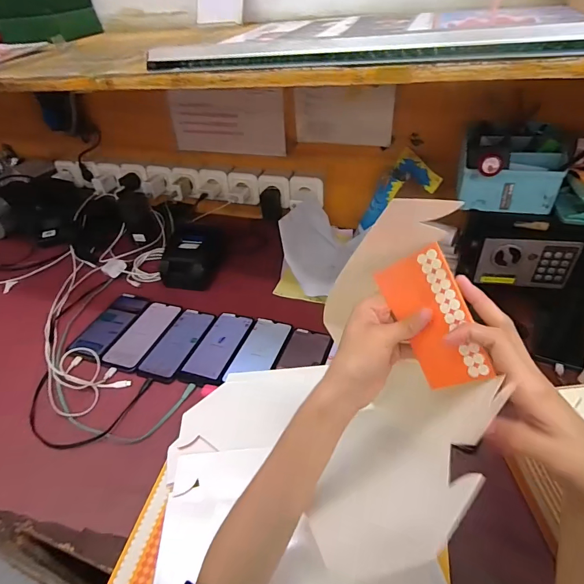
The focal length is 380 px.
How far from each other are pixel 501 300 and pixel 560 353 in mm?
180

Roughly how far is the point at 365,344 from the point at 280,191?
679mm

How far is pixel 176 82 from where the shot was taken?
0.465 metres

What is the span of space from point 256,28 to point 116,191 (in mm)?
575

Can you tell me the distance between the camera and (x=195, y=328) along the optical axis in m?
0.720

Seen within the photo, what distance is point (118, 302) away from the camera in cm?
81.0

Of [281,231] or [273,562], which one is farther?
[281,231]

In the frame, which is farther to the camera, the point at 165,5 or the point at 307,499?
the point at 165,5

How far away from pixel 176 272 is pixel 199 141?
1.137 ft

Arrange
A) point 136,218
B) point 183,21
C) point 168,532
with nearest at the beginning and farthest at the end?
1. point 168,532
2. point 183,21
3. point 136,218

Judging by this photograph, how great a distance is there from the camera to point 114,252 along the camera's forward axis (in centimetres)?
96.7

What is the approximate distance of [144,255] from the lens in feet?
3.019

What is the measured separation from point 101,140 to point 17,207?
0.298m

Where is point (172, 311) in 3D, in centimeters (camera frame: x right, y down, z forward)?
(-24.0, 4.0, 75.9)

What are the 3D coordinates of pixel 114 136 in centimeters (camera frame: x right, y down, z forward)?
(-50.5, -44.3, 107.6)

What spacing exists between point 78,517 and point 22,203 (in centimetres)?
83.7

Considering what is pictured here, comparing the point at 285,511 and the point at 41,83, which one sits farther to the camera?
the point at 41,83

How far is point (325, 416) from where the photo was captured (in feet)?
1.008

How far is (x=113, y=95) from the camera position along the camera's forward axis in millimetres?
991

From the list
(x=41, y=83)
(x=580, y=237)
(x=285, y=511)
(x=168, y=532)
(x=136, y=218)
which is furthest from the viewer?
(x=136, y=218)

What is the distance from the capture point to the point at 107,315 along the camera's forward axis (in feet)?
2.524

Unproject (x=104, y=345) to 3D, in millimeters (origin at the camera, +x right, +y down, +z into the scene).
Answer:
(-348, 99, 702)

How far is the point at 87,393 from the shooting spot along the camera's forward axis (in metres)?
0.625
